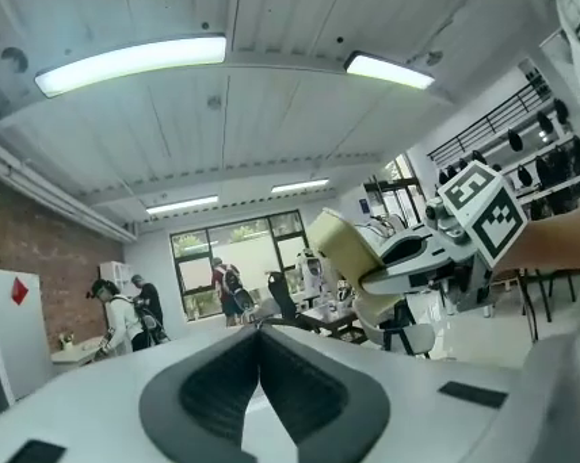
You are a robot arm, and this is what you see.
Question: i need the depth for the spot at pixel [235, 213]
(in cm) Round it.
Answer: 485 cm

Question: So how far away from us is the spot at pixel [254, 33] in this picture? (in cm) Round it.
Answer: 117 cm

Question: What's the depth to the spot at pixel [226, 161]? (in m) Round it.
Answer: 2.92 m

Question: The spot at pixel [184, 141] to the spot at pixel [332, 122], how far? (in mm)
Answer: 2033 mm

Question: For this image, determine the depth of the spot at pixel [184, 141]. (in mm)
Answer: 2138 mm

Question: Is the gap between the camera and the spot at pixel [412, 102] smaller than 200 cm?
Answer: No

